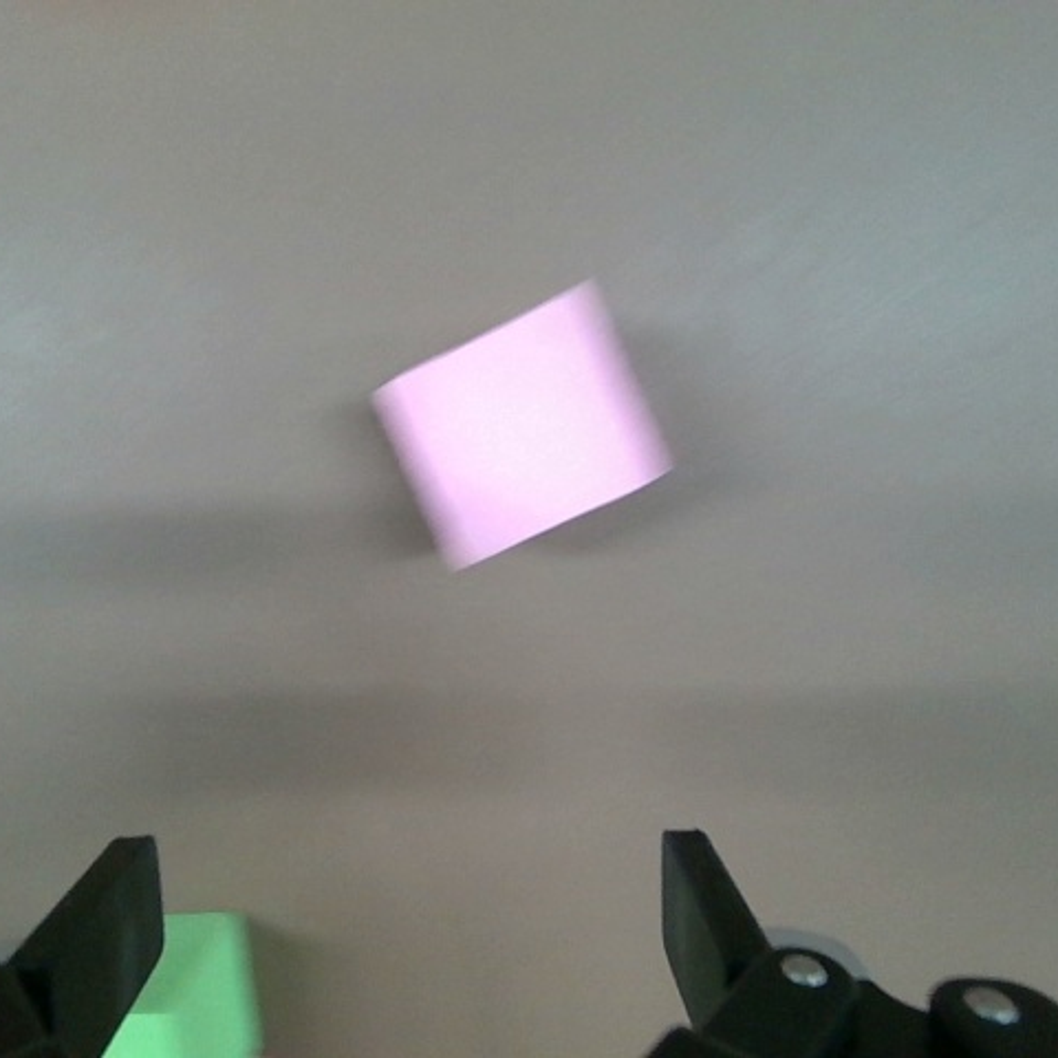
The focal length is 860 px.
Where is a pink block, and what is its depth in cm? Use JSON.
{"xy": [521, 430], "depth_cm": 24.0}
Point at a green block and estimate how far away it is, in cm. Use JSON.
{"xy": [192, 1012], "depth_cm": 27.9}
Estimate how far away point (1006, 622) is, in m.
0.299
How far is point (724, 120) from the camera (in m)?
0.283
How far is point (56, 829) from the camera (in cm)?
33.4
